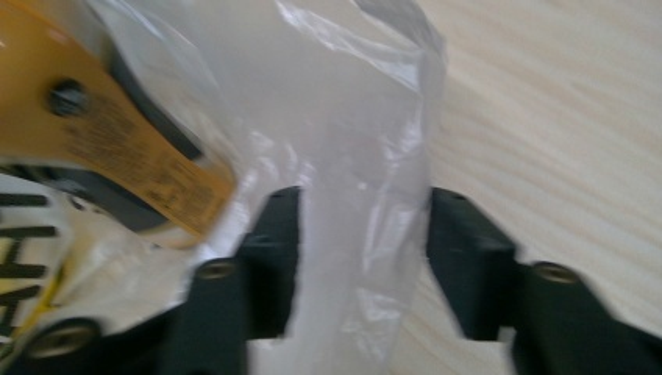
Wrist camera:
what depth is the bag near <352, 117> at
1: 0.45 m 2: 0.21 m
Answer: 2
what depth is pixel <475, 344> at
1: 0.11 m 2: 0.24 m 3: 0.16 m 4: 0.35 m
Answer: 3
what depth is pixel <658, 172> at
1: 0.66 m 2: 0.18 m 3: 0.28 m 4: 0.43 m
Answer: 2
